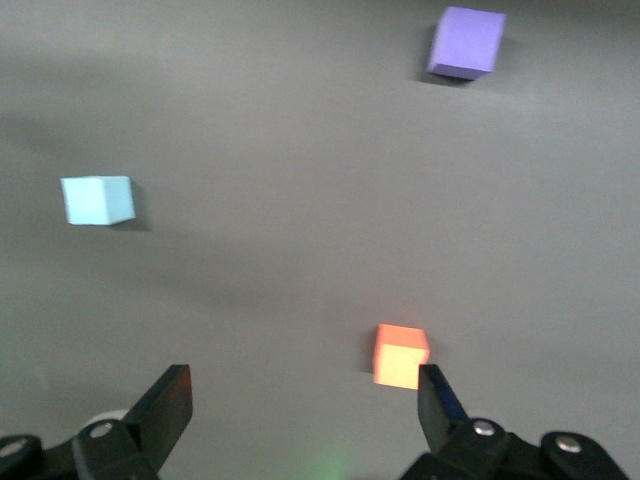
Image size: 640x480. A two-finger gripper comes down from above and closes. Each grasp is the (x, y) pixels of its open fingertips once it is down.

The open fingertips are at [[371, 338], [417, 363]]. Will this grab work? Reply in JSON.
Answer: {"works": true}

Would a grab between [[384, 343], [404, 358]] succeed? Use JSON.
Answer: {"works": false, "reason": "too_narrow"}

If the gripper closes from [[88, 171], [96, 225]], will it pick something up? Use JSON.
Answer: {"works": true}

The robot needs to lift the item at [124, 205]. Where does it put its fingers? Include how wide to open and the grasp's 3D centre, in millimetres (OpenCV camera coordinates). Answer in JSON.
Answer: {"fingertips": [[98, 169], [103, 227]], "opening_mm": 83, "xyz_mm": [-316, -61, 548]}

